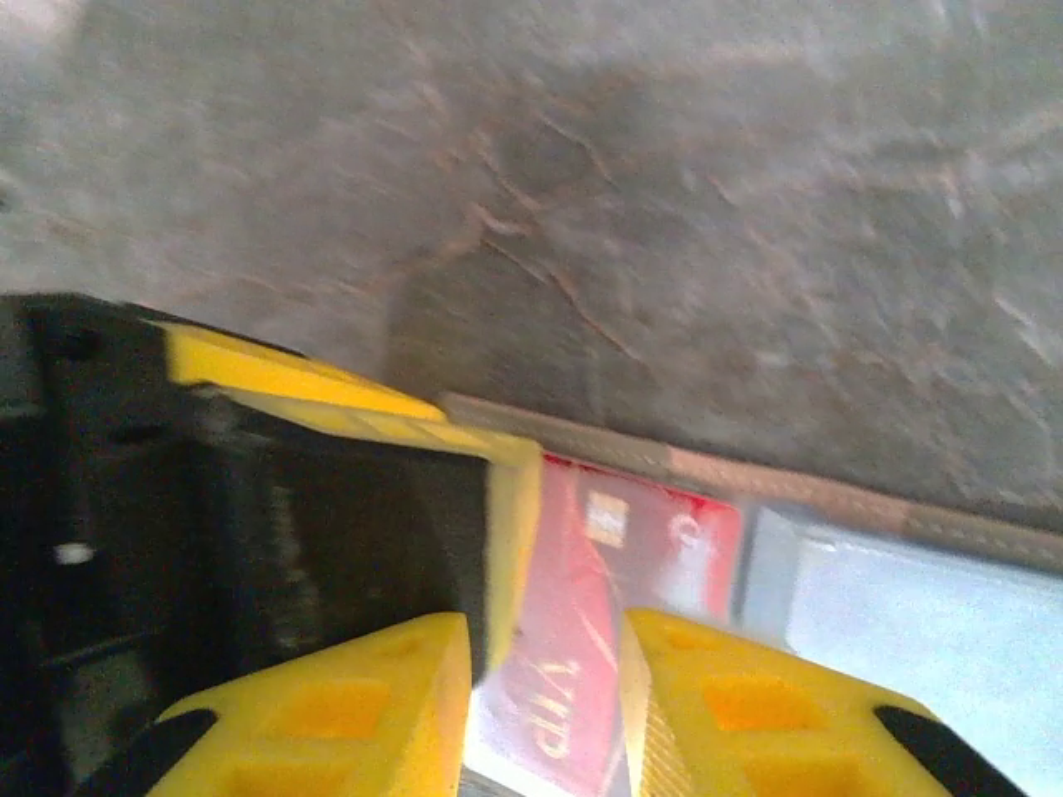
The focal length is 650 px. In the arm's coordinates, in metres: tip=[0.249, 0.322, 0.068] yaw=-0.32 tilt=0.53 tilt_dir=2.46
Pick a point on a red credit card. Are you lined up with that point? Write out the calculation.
Red credit card: pixel (625, 540)
Where the gripper would land: (646, 515)
Error right in the image ≈ -0.004 m
Error up in the image ≈ -0.007 m
Image right, in the arm's axes = (cos(yaw), sin(yaw)) = (cos(-0.32), sin(-0.32)) = (0.949, -0.315)
Image up, in the arm's axes = (-sin(yaw), cos(yaw)) = (0.315, 0.949)
Move = error right × image right + error up × image up = -0.004 × (0.949, -0.315) + (-0.007) × (0.315, 0.949) = (-0.006, -0.005) m
Goal = tip + move = (0.249, 0.322) + (-0.006, -0.005) = (0.243, 0.317) m
Length of the move = √((-0.006)² + (-0.005)²) = 0.008 m
Lined up (within 0.02 m)? 0.008 < 0.02, so yes
